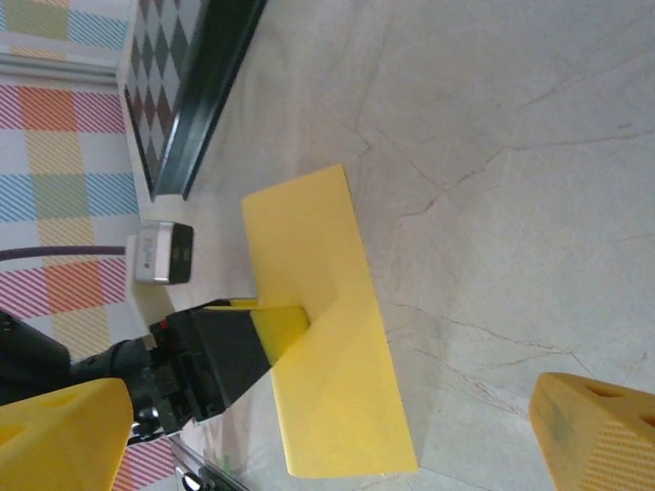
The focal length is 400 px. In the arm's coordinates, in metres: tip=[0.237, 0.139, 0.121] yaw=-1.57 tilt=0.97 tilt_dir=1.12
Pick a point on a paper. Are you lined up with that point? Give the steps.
Paper: at (338, 396)
Where the gripper would land if it went straight down: (553, 317)
Error right in the picture ≈ -0.132 m
Error up in the picture ≈ -0.080 m
Picture right, in the arm's axes = (cos(yaw), sin(yaw)) = (cos(-1.57), sin(-1.57)) = (0.001, -1.000)
Picture up, in the arm's axes = (-sin(yaw), cos(yaw)) = (1.000, 0.001)
Move = error right × picture right + error up × picture up = -0.132 × (0.001, -1.000) + (-0.080) × (1.000, 0.001) = (-0.080, 0.132) m
Target = tip + move = (0.237, 0.139) + (-0.080, 0.132) = (0.157, 0.271) m
Distance to move = √((-0.080)² + 0.132²) = 0.154 m
Lined up (within 0.02 m)? 0.154 ≥ 0.02, so no
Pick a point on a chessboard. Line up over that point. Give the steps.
Chessboard: at (187, 41)
Where the gripper would land if it went straight down: (553, 317)
Error right in the picture ≈ -0.275 m
Error up in the picture ≈ 0.188 m
Picture right, in the arm's axes = (cos(yaw), sin(yaw)) = (cos(-1.57), sin(-1.57)) = (0.001, -1.000)
Picture up, in the arm's axes = (-sin(yaw), cos(yaw)) = (1.000, 0.001)
Move = error right × picture right + error up × picture up = -0.275 × (0.001, -1.000) + 0.188 × (1.000, 0.001) = (0.188, 0.275) m
Target = tip + move = (0.237, 0.139) + (0.188, 0.275) = (0.425, 0.414) m
Distance to move = √(0.188² + 0.275²) = 0.333 m
Lined up to begin with (within 0.02 m)? 0.333 ≥ 0.02, so no
